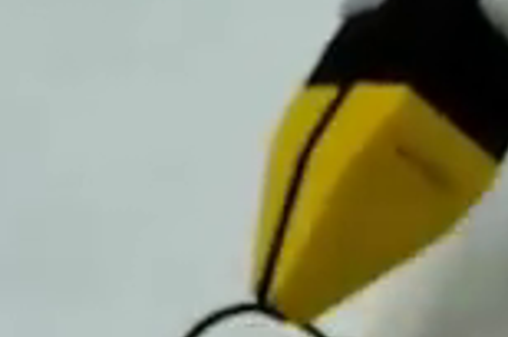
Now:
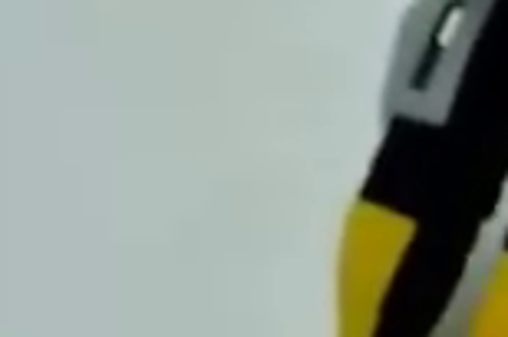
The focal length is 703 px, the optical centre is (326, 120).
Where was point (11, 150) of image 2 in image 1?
[6, 125]
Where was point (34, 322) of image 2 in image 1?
[29, 286]
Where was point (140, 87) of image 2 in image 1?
[129, 61]
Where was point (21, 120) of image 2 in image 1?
[16, 96]
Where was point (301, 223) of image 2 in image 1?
hidden
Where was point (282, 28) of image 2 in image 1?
out of view
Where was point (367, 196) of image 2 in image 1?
moved
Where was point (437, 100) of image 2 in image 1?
moved
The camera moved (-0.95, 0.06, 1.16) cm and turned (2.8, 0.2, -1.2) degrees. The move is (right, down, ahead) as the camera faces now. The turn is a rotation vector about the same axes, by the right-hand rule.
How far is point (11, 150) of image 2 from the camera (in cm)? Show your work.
In image 1: (6, 125)
Lens distortion: too large to triangulate
Depth by eye: about 27.8 cm
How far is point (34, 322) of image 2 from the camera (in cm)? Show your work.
In image 1: (29, 286)
Lens distortion: too large to triangulate
Depth by eye: about 18.9 cm
